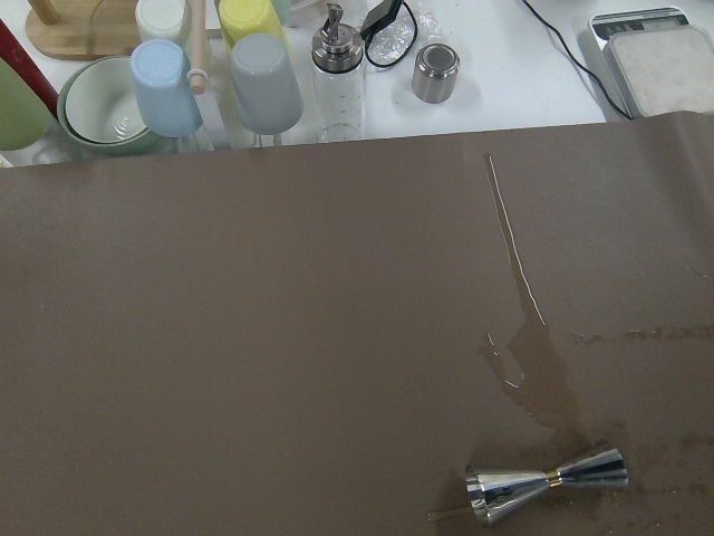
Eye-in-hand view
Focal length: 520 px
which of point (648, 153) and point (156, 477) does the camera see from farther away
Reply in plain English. It would be point (648, 153).
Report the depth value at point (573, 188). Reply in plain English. Point (573, 188) sits about 21 in away.
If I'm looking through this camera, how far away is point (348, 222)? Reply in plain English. About 20 in.
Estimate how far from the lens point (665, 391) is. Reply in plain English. It's 18 in away.
